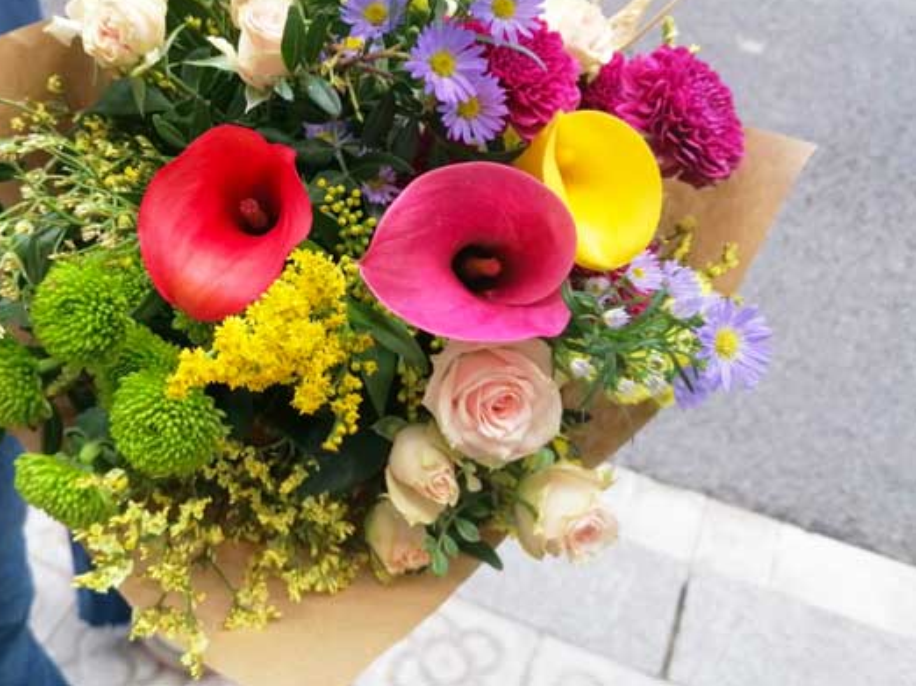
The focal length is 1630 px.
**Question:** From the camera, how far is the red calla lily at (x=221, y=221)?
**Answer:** 650 millimetres or so.

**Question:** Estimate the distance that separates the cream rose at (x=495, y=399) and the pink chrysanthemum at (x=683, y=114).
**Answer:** 141 millimetres

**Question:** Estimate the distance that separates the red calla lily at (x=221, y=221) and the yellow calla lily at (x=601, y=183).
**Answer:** Approximately 152 millimetres.

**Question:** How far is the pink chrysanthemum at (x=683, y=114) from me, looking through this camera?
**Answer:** Depth: 655 millimetres.

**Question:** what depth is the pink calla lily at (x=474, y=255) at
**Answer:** The camera is 650 millimetres from the pink calla lily at (x=474, y=255).

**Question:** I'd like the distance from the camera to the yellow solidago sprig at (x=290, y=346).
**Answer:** Somewhere near 594 millimetres.

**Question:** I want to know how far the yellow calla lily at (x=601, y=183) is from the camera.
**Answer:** I'd estimate 647 millimetres.

